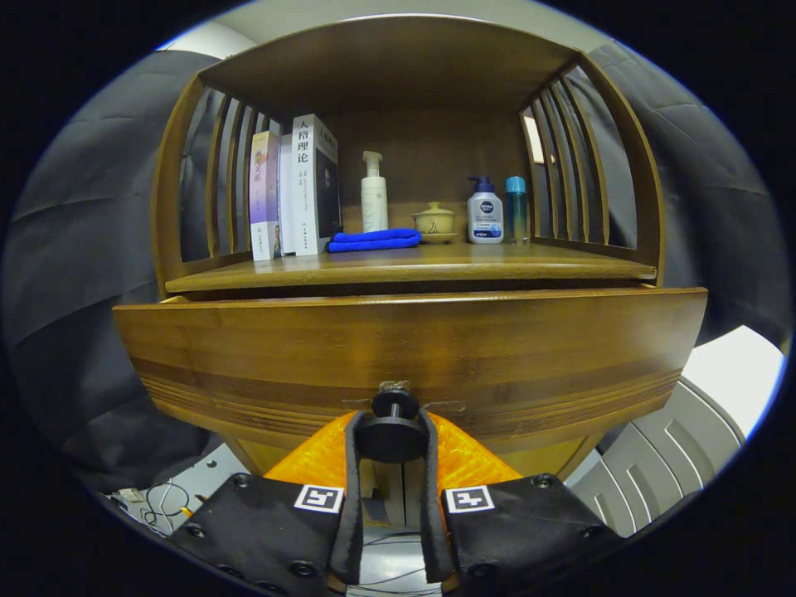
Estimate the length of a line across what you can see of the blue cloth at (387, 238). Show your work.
True span ≈ 13.4 cm
Opposite edges: (329, 243), (420, 236)
Span in pixels = √((420 − 329)² + (243 − 236)²) = 91 px
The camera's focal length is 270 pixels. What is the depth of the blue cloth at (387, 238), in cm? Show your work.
Distance from the camera = focal length × true span / span in pixels = 270 × 13.4 / 91 = 39.8 cm
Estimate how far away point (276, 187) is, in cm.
35.2
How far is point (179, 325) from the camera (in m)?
0.153
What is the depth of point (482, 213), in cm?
42.3
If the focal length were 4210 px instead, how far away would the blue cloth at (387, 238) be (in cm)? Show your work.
Distance from the camera = focal length × true span / span in pixels = 4210 × 13.4 / 91 = 619.9 cm
